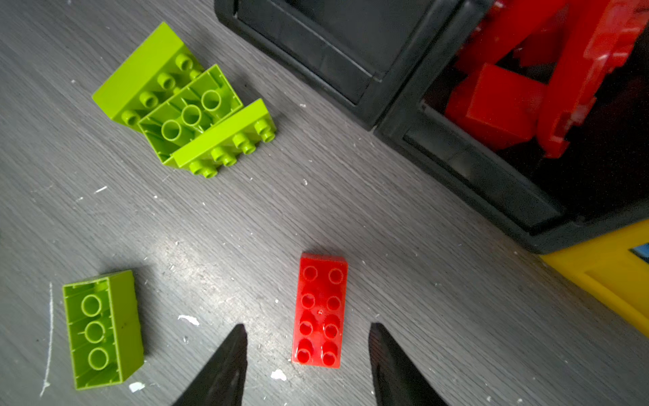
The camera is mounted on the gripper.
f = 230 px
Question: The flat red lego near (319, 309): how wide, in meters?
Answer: Around 0.031 m

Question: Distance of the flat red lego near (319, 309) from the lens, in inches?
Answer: Around 5.7 in

